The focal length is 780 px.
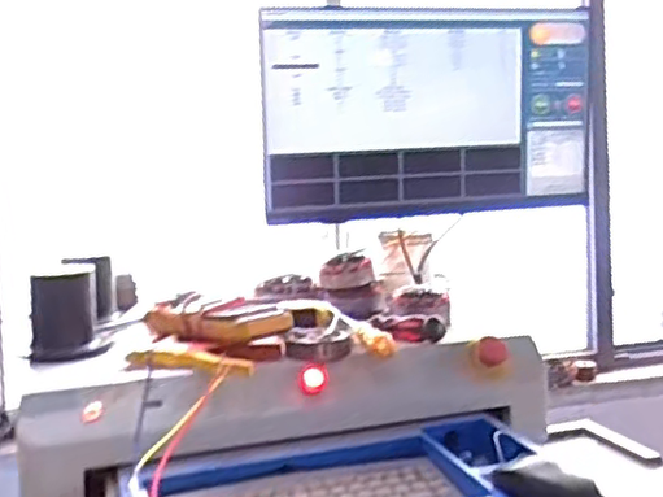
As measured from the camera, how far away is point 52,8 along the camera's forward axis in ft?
5.332

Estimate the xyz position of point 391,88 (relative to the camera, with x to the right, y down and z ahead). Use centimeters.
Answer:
(8.1, -21.5, 104.1)

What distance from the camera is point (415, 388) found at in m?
0.912

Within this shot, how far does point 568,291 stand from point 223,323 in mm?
1192

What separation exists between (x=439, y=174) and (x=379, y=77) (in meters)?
0.162

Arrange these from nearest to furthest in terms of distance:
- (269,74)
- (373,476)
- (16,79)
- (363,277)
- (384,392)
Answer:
(373,476), (384,392), (269,74), (363,277), (16,79)

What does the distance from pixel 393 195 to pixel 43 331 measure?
1.559ft

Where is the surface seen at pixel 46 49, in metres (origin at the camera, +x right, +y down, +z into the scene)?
(-0.581, -0.406, 1.614)

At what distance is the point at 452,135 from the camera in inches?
42.20

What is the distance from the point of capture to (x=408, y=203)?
109.2 centimetres

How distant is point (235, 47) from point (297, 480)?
111.1 centimetres

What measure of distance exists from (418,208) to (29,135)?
89.6 centimetres

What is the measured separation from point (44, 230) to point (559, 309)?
1.174 meters

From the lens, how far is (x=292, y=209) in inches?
41.78

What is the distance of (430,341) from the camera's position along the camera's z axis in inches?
36.90

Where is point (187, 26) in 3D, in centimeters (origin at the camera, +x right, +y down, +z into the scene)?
(-31.2, -48.3, 169.7)

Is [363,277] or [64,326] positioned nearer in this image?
[64,326]

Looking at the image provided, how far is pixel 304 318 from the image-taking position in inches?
38.91

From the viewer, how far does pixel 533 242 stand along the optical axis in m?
1.926

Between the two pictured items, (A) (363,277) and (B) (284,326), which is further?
(A) (363,277)

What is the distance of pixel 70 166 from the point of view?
1.629 metres

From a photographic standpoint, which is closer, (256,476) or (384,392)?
(256,476)

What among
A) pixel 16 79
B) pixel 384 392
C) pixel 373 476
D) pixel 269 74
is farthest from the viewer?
pixel 16 79
